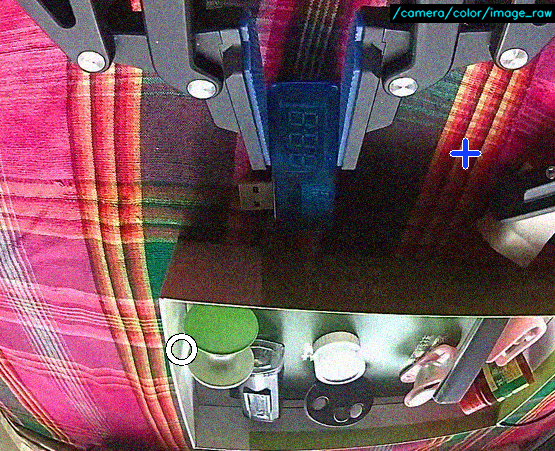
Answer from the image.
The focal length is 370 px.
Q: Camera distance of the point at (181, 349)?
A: Roughly 0.169 m
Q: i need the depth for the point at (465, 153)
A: Roughly 0.133 m
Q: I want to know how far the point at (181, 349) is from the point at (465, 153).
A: Roughly 0.158 m
